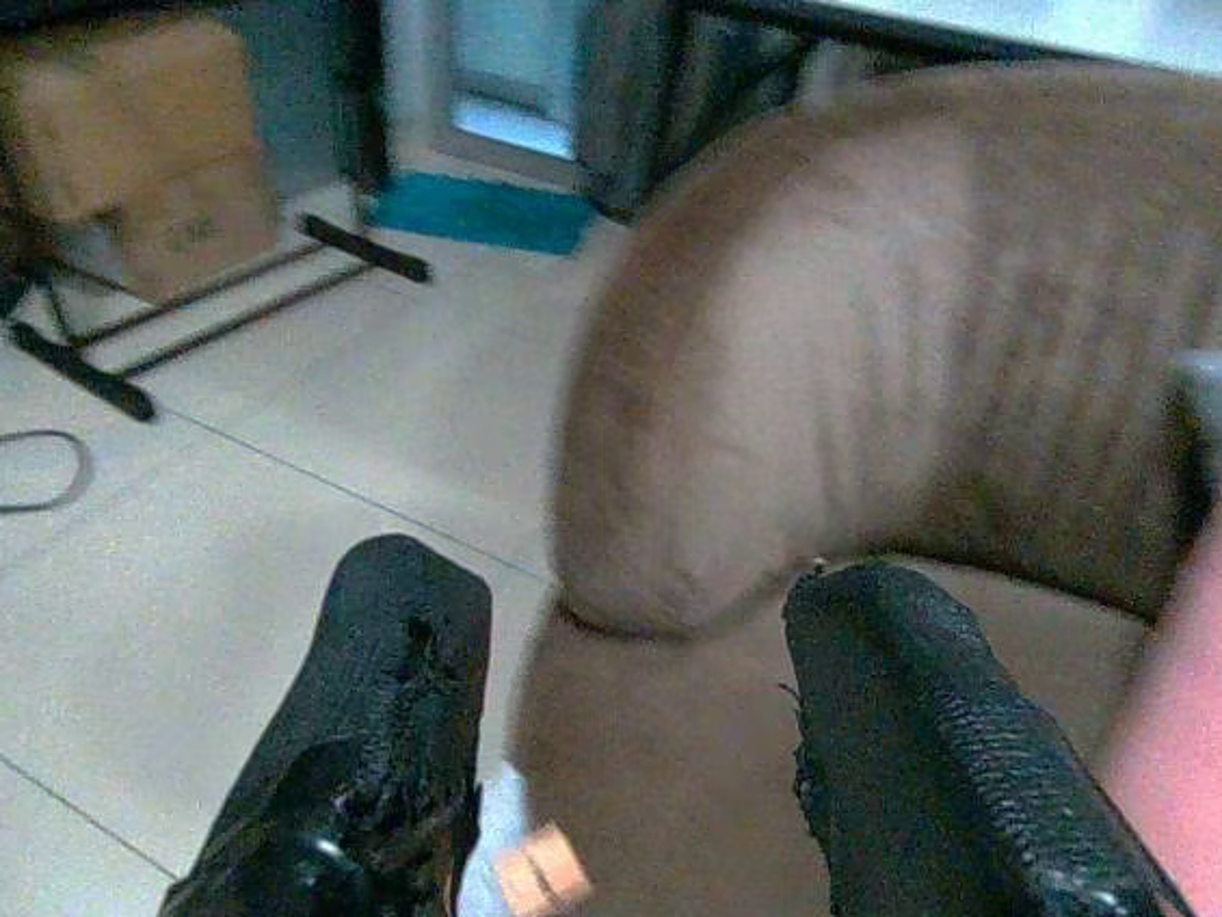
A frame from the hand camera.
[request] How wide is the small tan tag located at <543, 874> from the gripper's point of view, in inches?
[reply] around 1.9 in
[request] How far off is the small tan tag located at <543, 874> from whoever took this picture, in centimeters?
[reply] around 52.2 cm
